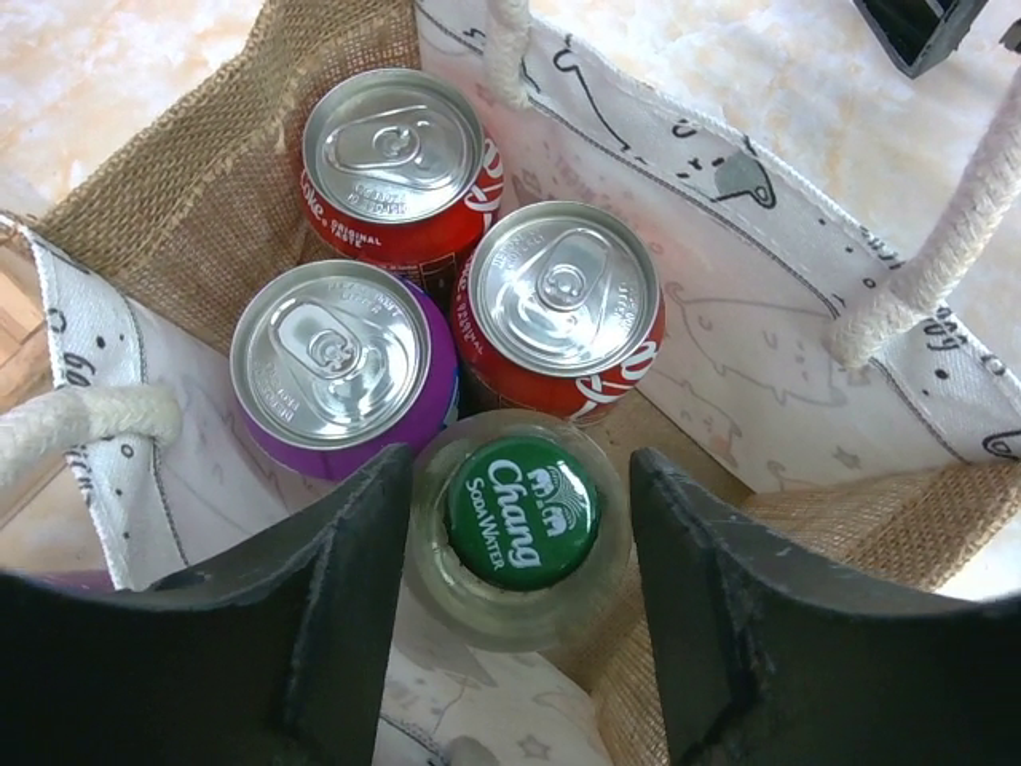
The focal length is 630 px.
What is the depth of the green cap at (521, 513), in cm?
13.7
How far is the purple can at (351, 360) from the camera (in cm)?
16.8
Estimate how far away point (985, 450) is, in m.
0.14
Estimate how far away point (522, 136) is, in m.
0.19
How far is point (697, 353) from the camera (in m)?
0.23
